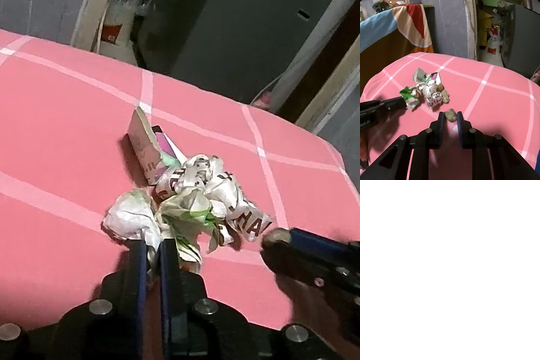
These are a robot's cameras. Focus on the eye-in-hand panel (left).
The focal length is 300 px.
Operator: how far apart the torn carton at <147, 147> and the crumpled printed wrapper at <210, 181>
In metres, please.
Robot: About 0.036 metres.
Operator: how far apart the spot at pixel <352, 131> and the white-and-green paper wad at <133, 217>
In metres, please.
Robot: About 0.947 metres.
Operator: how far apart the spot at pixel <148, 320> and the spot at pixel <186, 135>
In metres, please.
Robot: About 0.133 metres.
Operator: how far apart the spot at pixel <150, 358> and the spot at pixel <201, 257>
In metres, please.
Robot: About 0.051 metres.
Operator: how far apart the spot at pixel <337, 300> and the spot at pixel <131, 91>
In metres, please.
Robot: About 0.186 metres.
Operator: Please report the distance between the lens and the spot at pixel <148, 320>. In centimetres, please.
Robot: Roughly 10.9 centimetres from the viewpoint.
